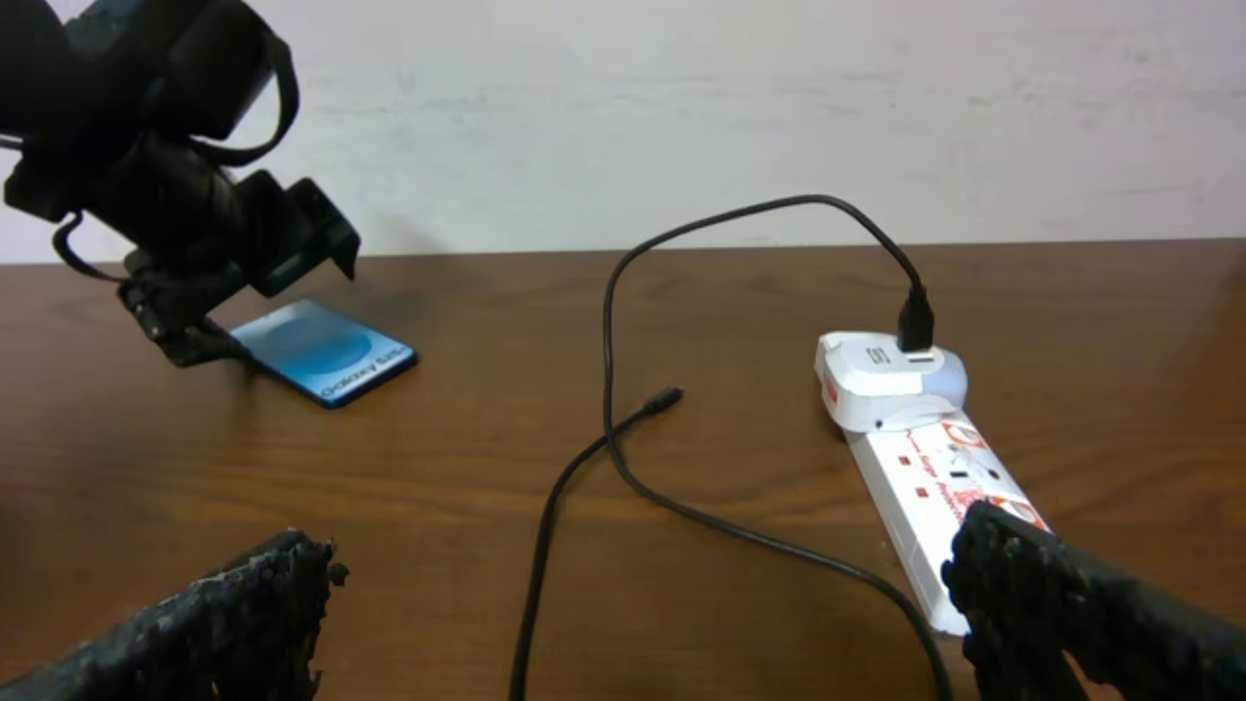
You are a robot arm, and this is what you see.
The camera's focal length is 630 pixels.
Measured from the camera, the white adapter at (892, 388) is 32.6 cm away.
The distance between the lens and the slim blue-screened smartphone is 43.8 cm.
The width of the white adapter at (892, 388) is 7.2 cm.
